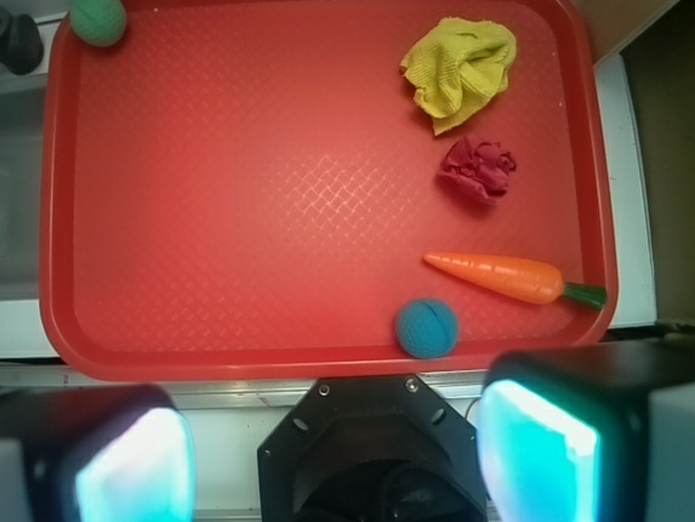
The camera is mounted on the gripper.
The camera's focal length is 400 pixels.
Give a pixel on a ball, and its distance along the optical axis in millimeters.
(427, 329), 247 millimetres

Where in the image do you see the tray, and how far from the camera (in millimeters)?
(238, 204), 282 millimetres

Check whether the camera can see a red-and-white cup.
nope

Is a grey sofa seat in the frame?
nope

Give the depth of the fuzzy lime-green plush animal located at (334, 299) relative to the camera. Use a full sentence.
I don't see the fuzzy lime-green plush animal anywhere in the frame.

